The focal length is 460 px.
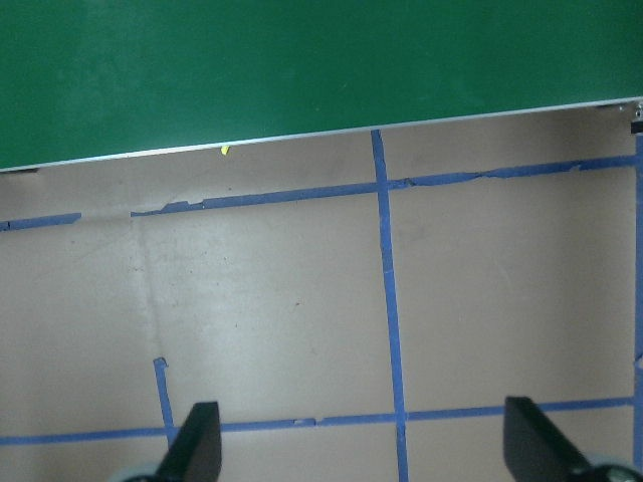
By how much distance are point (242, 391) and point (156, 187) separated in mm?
231

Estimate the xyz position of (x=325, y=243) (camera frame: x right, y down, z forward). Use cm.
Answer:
(-0.1, 0.3, 46.2)

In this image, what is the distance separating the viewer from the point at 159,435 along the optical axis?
511 mm

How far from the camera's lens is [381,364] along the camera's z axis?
480mm

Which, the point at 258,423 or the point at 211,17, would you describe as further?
the point at 258,423

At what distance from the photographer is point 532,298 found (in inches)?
18.06

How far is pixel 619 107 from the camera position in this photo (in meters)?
0.424

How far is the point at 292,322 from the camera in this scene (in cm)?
47.9

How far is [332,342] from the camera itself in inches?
18.89

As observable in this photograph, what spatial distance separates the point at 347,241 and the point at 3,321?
38.0cm

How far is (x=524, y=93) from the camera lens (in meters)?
0.357

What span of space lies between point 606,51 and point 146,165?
1.349 feet

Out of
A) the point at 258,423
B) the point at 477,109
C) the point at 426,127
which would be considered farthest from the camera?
the point at 258,423

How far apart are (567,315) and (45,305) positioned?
0.537 metres

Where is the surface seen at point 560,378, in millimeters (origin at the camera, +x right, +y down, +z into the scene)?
(238, 140, 471)

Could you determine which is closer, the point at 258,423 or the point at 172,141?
the point at 172,141

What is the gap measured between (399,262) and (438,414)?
0.552ft

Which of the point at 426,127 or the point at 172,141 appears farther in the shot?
the point at 426,127

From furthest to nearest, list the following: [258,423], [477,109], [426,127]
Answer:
1. [258,423]
2. [426,127]
3. [477,109]

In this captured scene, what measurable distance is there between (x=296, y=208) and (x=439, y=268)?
0.153m

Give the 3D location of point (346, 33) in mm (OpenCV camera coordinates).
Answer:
(16, -161, 362)

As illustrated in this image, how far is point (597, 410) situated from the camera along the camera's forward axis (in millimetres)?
474

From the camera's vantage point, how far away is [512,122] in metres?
0.432
